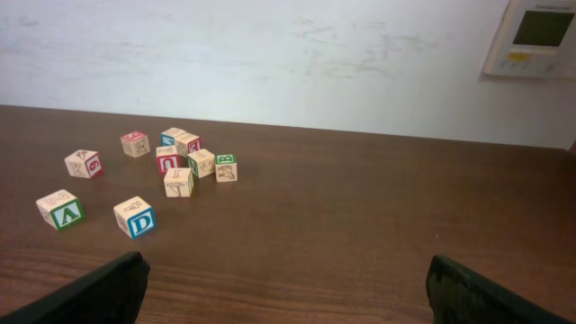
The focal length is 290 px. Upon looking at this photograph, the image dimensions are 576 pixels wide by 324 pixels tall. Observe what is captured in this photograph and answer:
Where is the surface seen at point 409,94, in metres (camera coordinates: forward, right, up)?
(0.581, 0.247, 0.132)

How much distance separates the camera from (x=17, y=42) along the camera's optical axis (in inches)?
22.68

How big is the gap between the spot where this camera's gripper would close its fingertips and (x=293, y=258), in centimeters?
23.2

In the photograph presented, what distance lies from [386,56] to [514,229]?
0.349 meters

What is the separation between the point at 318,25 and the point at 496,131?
0.434 meters

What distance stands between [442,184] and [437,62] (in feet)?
0.785

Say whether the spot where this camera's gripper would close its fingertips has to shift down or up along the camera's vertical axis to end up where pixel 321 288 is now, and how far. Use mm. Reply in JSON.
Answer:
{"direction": "down", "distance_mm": 90}

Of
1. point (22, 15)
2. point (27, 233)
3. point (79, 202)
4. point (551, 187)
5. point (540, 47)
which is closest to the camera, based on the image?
point (27, 233)

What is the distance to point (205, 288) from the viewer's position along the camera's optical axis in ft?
0.909

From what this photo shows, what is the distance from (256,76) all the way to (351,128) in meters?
0.225

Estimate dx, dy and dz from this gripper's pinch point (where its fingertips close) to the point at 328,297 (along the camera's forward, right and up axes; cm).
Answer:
(18.2, 4.2, -9.5)

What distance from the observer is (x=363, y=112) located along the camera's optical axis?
1.989 feet

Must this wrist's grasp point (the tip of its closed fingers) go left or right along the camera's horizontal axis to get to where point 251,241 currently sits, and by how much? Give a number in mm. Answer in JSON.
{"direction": "left", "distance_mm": 38}

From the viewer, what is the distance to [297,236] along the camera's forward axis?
1.131 ft

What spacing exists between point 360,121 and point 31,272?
0.559m

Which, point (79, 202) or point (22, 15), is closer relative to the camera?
point (79, 202)

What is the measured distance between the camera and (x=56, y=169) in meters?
0.436

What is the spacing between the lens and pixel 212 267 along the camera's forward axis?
0.979 ft

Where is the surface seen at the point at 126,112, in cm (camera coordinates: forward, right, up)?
(63.9, -35.0, 10.6)

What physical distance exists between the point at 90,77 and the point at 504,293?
0.734 meters

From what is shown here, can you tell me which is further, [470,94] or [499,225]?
[470,94]

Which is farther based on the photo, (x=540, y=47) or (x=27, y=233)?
(x=540, y=47)

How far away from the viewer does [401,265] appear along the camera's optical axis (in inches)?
12.44

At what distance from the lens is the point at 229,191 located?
0.416 meters

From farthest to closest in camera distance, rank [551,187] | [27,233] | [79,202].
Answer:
[551,187] → [79,202] → [27,233]

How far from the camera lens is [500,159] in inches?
21.94

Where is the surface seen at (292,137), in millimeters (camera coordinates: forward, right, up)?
(585, 15, 47)
